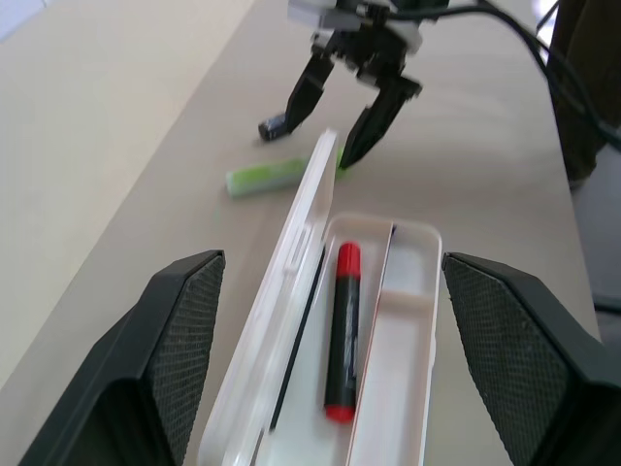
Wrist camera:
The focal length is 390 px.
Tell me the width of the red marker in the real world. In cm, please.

1.6 cm

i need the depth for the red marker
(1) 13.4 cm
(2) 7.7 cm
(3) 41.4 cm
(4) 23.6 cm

4

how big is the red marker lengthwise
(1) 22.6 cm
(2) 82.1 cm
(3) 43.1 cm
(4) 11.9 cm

4

